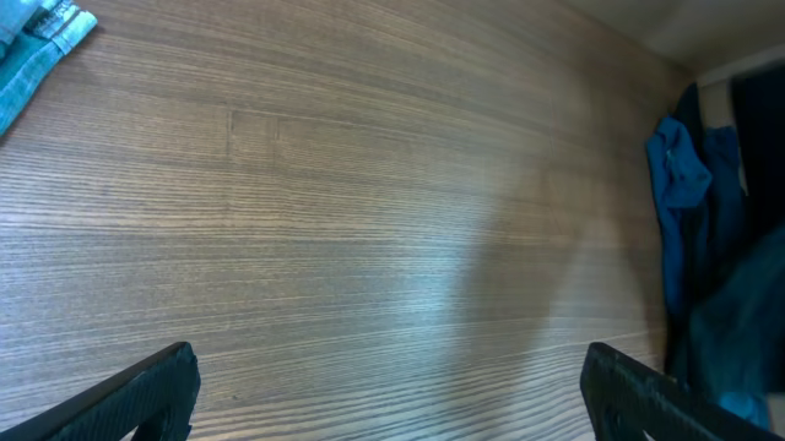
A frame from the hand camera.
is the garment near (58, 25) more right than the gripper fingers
no

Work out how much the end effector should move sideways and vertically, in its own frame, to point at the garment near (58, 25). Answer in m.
0.211 m left and 0.074 m up

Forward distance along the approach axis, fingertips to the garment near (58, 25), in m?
approximately 0.206 m

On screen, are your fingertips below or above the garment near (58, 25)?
below

